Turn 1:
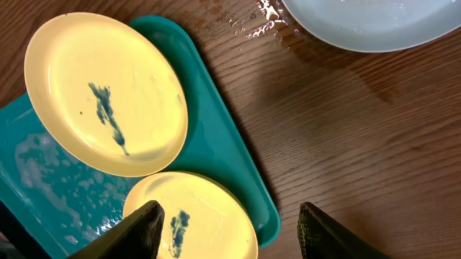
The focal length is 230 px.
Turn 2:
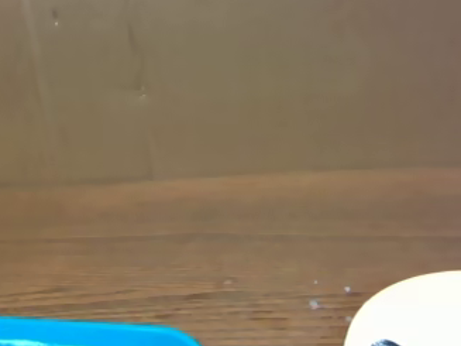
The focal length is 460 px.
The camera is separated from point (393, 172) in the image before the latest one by 24 cm.
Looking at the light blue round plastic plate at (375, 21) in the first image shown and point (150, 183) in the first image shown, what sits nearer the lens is the light blue round plastic plate at (375, 21) in the first image shown.
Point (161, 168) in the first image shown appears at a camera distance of 27 cm.
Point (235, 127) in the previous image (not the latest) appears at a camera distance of 25 cm.
